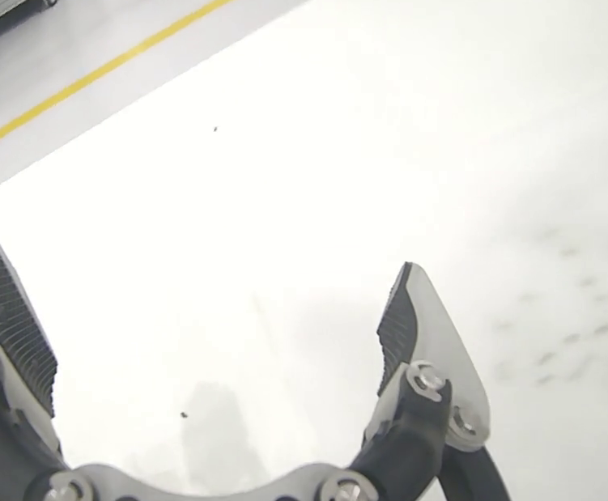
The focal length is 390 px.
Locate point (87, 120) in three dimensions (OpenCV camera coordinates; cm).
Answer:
(-94.2, -58.3, 155.0)

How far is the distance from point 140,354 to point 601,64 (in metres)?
0.359

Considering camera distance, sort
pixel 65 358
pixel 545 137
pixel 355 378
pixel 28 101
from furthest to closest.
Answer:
pixel 28 101, pixel 545 137, pixel 65 358, pixel 355 378

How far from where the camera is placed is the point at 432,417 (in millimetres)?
89

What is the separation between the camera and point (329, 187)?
270 millimetres

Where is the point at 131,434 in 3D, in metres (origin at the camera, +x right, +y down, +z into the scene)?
(-0.098, 0.107, 0.207)

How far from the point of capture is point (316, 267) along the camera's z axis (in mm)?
243

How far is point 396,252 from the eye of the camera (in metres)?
0.241

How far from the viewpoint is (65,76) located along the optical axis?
5.812 ft

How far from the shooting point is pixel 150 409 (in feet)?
0.698

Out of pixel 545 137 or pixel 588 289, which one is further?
pixel 545 137

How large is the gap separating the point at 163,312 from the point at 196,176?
0.112m

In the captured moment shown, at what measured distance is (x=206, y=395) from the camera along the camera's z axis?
0.703 feet

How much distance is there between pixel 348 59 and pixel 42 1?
3.136 m

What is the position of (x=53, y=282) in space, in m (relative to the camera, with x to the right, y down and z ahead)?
(-0.190, 0.025, 0.264)

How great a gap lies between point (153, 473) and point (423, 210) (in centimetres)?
21.7

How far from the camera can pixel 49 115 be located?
1.636m

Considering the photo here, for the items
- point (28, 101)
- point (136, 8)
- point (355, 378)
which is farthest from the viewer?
point (136, 8)

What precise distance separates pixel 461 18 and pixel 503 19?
30mm

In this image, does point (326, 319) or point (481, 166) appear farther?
point (481, 166)

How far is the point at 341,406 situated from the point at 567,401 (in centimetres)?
10.0

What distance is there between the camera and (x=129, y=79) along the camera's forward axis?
1.636 m

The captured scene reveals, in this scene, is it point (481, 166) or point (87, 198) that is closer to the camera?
point (481, 166)
